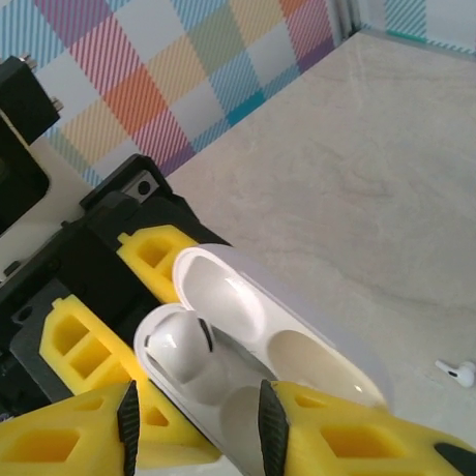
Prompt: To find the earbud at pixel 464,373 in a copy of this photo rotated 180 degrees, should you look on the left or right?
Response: left

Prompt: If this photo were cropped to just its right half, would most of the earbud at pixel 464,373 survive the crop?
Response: yes

